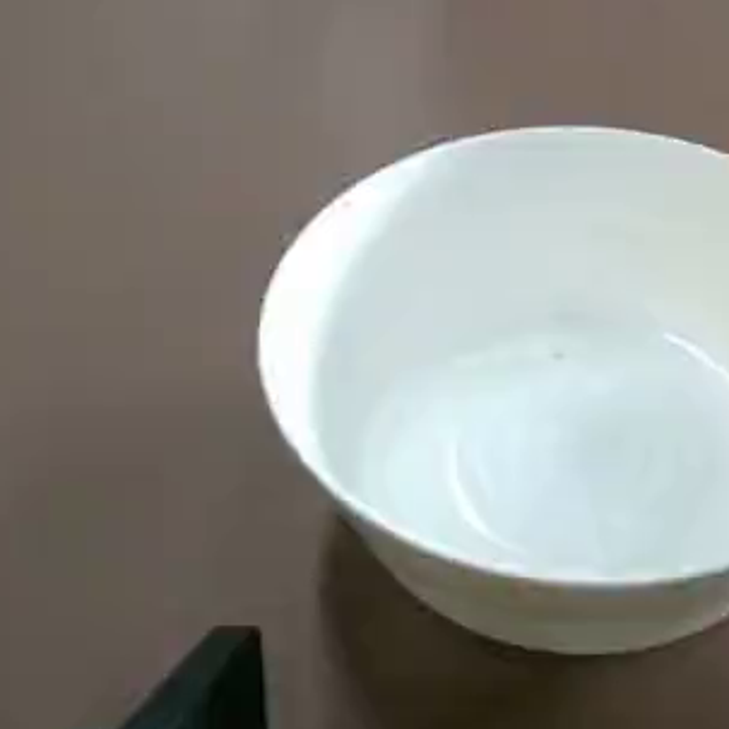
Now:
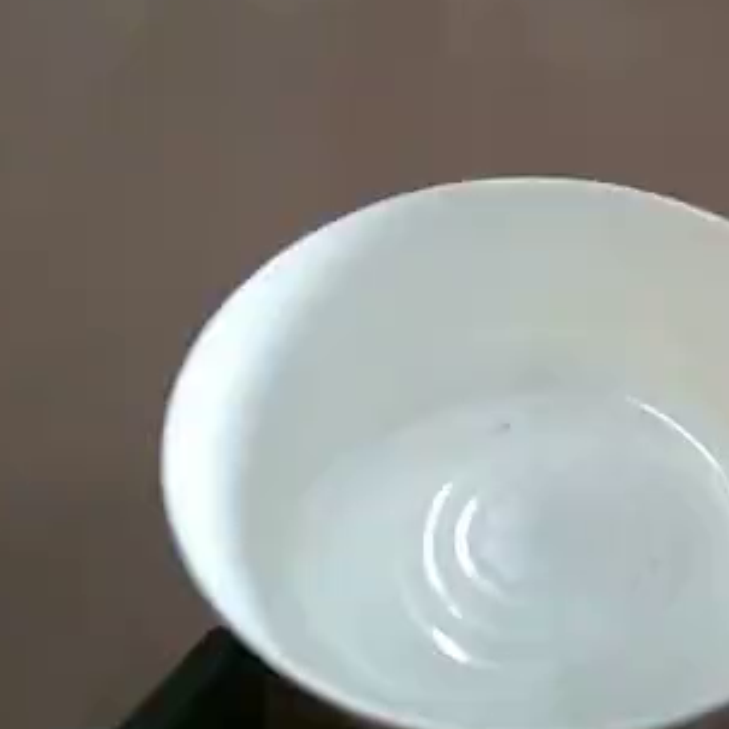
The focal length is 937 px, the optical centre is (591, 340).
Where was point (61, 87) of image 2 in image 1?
[129, 56]
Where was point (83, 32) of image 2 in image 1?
[145, 6]
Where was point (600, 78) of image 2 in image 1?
[628, 51]
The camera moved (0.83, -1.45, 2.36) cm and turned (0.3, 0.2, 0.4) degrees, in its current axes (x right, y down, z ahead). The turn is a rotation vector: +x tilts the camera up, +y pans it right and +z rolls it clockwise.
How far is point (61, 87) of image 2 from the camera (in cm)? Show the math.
Match in image 1: (129, 56)
Lens distortion: small
Corrected for the turn = (129, 56) rotated by (-0.3, -0.2, -0.4) degrees = (124, 64)
Parallax in x = 124 - 61 = 63 px
Pixels from centre = 124 - 591 = -467 px
Depth = (focal length * move right - pixels from centre * move ahead) / parallax = (937 * 0.83 - (-467) * 2.36) / 63 = (777.71 - (-1102.12)) / 63 = 1879.83 / 63 = 29.8 cm
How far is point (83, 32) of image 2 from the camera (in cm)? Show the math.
Match in image 1: (145, 6)
Lens distortion: small
Corrected for the turn = (145, 6) rotated by (-0.3, -0.2, -0.4) degrees = (140, 14)
Parallax in x = 140 - 83 = 57 px
Pixels from centre = 140 - 591 = -451 px
Depth = (focal length * move right - pixels from centre * move ahead) / parallax = (937 * 0.83 - (-451) * 2.36) / 57 = (777.71 - (-1064.36)) / 57 = 1842.07 / 57 = 32.3 cm
